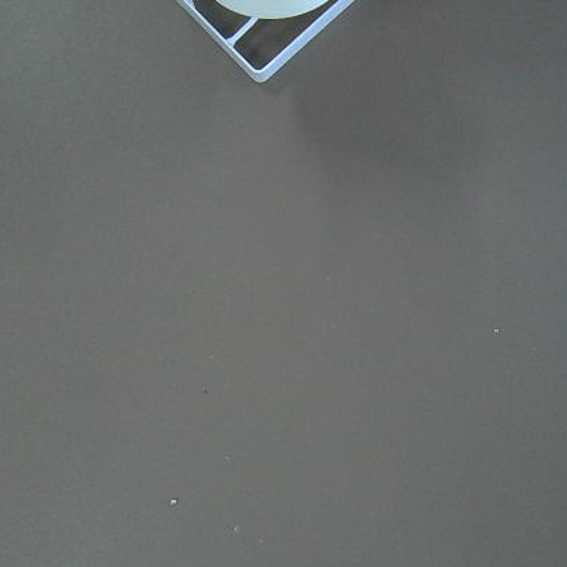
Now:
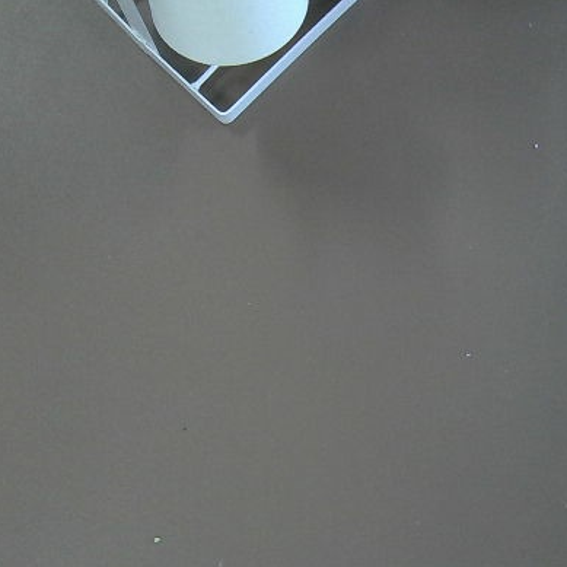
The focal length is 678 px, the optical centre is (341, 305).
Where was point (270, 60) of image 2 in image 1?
[311, 16]
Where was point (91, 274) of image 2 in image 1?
[116, 230]
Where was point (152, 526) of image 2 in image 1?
[168, 489]
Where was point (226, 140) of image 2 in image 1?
[259, 100]
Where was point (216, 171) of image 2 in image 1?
[247, 130]
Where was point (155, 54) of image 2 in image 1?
[190, 7]
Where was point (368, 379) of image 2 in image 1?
[393, 350]
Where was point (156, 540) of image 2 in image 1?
[172, 502]
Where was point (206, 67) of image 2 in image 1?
[245, 20]
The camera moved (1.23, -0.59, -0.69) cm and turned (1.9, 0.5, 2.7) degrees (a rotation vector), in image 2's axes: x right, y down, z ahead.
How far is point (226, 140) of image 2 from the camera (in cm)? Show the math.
Match in image 1: (259, 100)
Lens distortion: small
With the camera's turn undone = (259, 100) rotated by (-1.9, -0.5, -2.7) degrees = (245, 128)
Parallax in x = 245 - 226 = 19 px
Pixels from centre = 245 - 341 = -96 px
Depth = (focal length · move right - pixels from centre · move ahead) / parallax = (678 · 1.23 - (-96) · (-0.69)) / 19 = (833.94 - 66.24) / 19 = 767.7 / 19 = 40.4 cm
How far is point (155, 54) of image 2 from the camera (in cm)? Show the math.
Match in image 1: (190, 7)
Lens distortion: small
With the camera's turn undone = (190, 7) rotated by (-1.9, -0.5, -2.7) degrees = (173, 40)
Parallax in x = 173 - 155 = 18 px
Pixels from centre = 173 - 341 = -168 px
Depth = (focal length · move right - pixels from centre · move ahead) / parallax = (678 · 1.23 - (-168) · (-0.69)) / 18 = (833.94 - 115.92) / 18 = 718.02 / 18 = 39.9 cm
